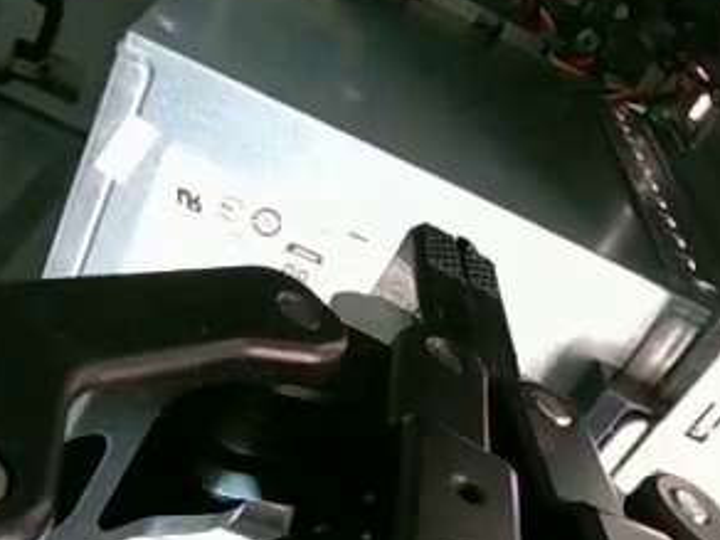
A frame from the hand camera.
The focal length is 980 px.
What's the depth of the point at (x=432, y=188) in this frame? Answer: 8.2in
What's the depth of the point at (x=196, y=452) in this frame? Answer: 4.2in
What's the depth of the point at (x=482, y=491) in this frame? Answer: 3.7in
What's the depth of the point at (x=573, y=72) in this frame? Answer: 13.0in
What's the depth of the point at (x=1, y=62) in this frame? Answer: 13.9in
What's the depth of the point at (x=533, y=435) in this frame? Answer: 4.6in
